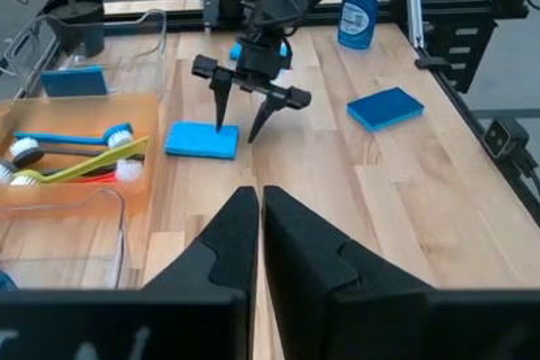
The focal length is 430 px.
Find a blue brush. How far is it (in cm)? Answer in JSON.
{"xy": [117, 136], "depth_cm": 61.9}
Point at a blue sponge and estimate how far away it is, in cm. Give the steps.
Position in the image: (195, 138)
Endpoints: (168, 137), (237, 142)
Span in pixels = √((237 − 168)² + (142 − 137)²) = 69 px
Real span ≈ 10.5 cm
Distance from the camera = focal length × real span / span in pixels = 430 × 10.5 / 69 = 65.4 cm
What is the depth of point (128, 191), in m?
0.532
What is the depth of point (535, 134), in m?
1.907
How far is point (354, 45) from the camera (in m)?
0.849
